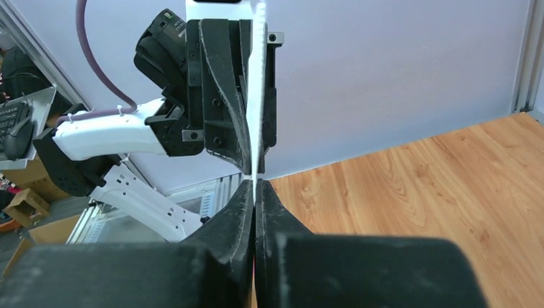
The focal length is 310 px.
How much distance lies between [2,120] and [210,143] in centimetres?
81.8

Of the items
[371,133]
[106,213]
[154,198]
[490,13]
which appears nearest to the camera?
[154,198]

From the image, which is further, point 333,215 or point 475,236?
point 333,215

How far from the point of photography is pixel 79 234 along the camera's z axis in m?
0.94

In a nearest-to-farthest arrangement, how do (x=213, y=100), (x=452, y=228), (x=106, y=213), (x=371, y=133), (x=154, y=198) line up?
1. (x=213, y=100)
2. (x=154, y=198)
3. (x=452, y=228)
4. (x=371, y=133)
5. (x=106, y=213)

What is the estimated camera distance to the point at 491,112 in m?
0.81

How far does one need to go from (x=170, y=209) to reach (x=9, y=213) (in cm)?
289.3

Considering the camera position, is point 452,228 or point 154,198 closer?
point 154,198

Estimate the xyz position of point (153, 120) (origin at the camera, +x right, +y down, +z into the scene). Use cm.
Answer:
(-14.2, -4.0, 36.1)

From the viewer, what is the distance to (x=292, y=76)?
0.73m

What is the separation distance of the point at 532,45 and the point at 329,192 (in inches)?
21.26

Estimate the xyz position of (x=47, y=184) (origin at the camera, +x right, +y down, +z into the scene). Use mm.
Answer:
(-2041, 276, 2694)

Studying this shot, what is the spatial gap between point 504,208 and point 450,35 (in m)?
0.37

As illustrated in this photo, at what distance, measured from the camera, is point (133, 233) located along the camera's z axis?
86.6 cm

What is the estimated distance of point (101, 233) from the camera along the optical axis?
0.91 metres

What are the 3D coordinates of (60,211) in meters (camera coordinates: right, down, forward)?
(-1.905, 0.519, 2.671)

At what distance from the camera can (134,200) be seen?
51.4 centimetres

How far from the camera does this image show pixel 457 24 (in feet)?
2.19

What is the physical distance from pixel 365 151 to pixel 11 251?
2.97 m

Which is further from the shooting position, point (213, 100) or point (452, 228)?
point (452, 228)

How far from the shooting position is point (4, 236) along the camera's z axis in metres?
2.62

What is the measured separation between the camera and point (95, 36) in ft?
2.08

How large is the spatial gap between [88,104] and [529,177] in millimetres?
972
